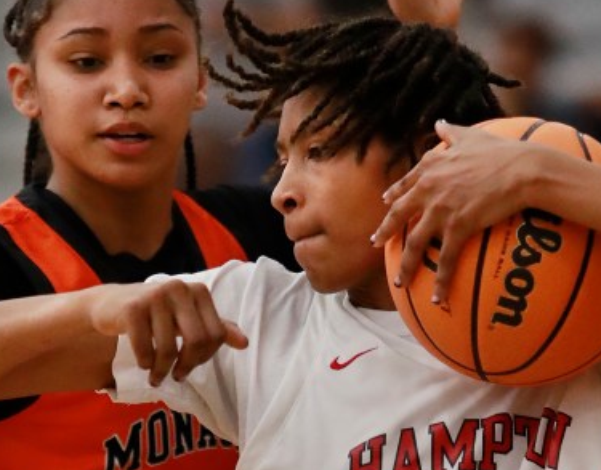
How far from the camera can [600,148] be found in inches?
251

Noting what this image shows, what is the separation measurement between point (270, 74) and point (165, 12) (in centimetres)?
101

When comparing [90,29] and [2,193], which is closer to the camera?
[90,29]

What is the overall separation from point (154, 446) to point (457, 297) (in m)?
1.65

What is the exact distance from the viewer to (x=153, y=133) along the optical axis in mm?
7706

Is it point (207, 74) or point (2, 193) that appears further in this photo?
point (2, 193)

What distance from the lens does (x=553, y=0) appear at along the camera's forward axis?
56.4ft

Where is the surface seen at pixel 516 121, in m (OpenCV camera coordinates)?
(0.38, -0.20, 6.32)

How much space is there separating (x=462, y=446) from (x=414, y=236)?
1.63 feet

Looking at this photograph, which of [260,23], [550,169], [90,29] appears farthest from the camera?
[260,23]

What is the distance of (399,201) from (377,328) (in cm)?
66

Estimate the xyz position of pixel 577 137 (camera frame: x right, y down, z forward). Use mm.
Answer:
(489, -173, 6318)

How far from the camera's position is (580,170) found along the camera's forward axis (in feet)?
19.5

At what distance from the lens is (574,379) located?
21.2 feet

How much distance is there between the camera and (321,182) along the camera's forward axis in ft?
21.2

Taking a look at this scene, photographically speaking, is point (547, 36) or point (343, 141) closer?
point (343, 141)

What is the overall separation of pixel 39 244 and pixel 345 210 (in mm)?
1278

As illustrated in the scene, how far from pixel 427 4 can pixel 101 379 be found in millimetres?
1690

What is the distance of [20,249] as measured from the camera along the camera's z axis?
24.4ft

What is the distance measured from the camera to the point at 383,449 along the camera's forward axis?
6.41 meters

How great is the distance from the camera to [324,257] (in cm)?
648

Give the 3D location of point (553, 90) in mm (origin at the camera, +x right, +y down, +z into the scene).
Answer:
(1156, -659, 16360)

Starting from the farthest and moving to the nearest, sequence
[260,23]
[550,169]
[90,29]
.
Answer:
[260,23]
[90,29]
[550,169]
